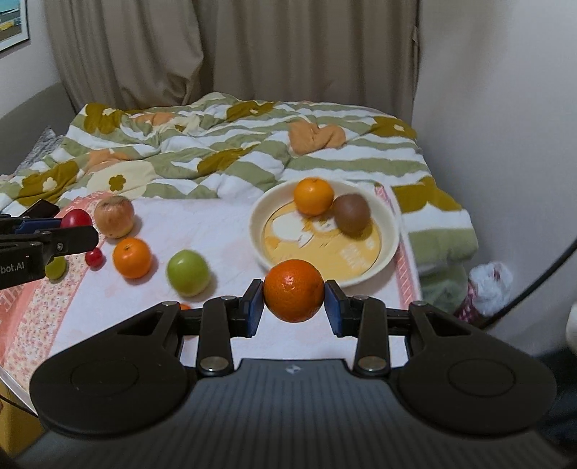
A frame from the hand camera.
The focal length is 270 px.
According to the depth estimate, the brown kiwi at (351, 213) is three hundred fifty millimetres from the camera.
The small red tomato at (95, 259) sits three hundred twenty millimetres from the camera.
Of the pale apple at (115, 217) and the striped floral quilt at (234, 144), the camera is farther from the striped floral quilt.
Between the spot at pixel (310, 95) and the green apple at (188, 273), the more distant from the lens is the spot at pixel (310, 95).
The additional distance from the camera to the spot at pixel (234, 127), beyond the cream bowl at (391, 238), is six hundred ninety-one millimetres.
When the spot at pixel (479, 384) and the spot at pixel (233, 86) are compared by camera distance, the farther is the spot at pixel (233, 86).
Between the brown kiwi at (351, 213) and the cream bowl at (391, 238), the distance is sixty-three millimetres.
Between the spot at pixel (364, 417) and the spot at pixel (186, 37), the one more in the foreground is the spot at pixel (364, 417).
